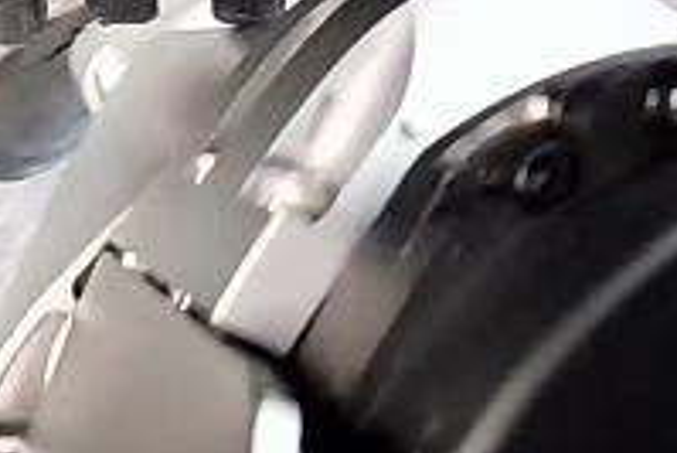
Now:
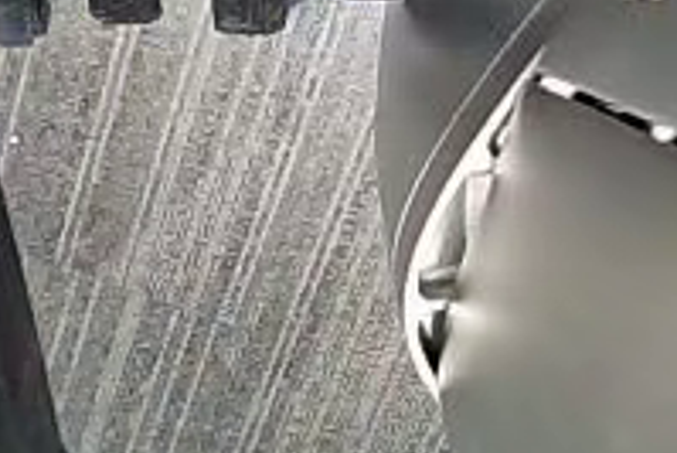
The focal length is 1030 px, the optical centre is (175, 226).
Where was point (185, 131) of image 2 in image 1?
out of view
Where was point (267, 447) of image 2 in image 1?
out of view
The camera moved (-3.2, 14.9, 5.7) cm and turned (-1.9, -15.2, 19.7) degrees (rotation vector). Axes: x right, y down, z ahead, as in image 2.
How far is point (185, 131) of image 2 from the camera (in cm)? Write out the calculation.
Match in image 1: out of view, so can't triangulate
Depth ~ 67.9 cm
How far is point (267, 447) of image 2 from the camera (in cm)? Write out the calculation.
Match in image 1: out of view, so can't triangulate
Depth ~ 76.1 cm
